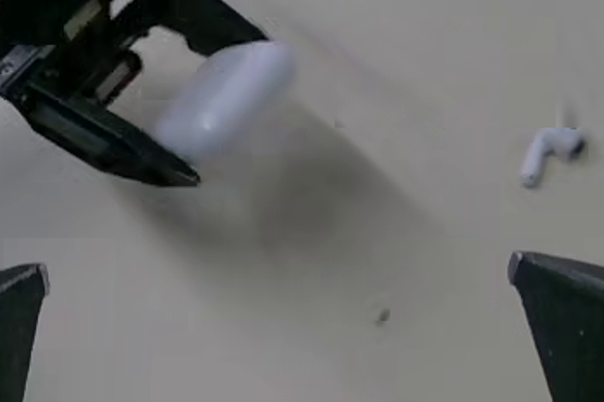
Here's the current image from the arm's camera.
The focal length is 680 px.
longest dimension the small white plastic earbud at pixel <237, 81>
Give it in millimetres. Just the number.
58

